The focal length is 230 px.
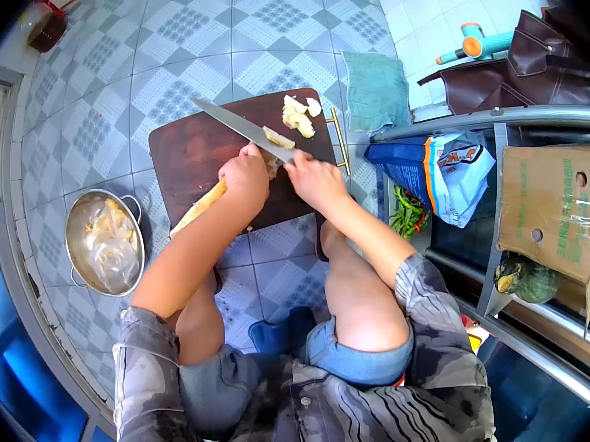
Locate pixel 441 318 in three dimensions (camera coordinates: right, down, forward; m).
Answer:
(0.182, 0.120, 0.220)

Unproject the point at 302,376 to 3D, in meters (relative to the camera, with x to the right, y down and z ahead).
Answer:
(0.009, 0.204, 0.249)

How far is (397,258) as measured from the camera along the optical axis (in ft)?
1.00

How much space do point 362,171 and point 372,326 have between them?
0.51 metres

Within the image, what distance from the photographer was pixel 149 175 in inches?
20.19

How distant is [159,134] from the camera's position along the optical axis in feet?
1.19

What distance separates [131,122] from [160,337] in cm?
59.0

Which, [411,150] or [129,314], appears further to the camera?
[411,150]

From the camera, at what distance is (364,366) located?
0.684 feet

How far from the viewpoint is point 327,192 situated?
0.37 m

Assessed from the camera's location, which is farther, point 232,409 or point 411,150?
point 411,150

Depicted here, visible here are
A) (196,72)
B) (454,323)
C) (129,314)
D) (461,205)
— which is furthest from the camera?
(196,72)

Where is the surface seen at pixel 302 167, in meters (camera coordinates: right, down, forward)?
(0.013, -0.091, 0.380)

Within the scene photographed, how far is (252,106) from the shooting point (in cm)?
39.6

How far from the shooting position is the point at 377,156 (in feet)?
1.68

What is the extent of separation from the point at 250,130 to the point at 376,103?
454 mm

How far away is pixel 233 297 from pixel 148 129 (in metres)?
0.54

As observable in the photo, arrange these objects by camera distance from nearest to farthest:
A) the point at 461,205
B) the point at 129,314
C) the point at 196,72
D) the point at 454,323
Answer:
the point at 129,314 → the point at 454,323 → the point at 461,205 → the point at 196,72

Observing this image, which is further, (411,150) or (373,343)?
(411,150)

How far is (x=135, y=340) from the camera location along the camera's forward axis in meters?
0.16

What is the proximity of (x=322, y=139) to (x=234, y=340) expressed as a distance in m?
0.65

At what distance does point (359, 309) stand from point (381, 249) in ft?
0.33

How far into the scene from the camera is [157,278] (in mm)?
204
